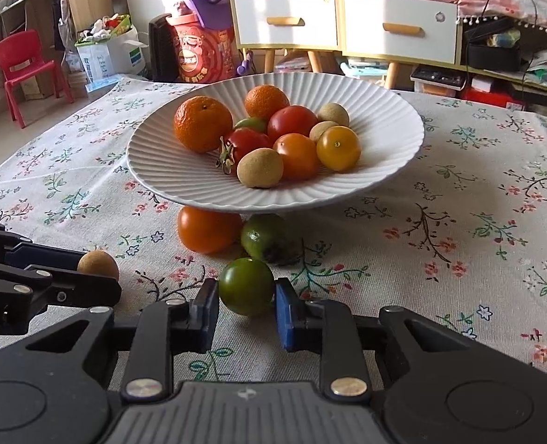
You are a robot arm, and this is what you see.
Q: Give me the depth of the table at <482, 262>. I need it in m.
A: 0.170m
Q: Is the green tomato at <246, 285> at less than 0.06m from the camera?
A: no
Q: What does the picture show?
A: A black gripper holds a small, round green item over a table, near a white bowl of fruit or vegetables.
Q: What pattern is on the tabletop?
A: It has a pattern of small flowers, leaves and branching sprigs on a pale background.
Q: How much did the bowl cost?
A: Can't tell from the photo.
